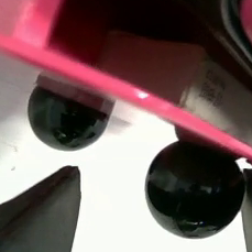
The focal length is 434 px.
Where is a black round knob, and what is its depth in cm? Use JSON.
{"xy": [195, 188], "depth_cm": 12.0}
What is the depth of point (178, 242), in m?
0.352
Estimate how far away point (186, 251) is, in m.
0.368
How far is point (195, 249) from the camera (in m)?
0.382
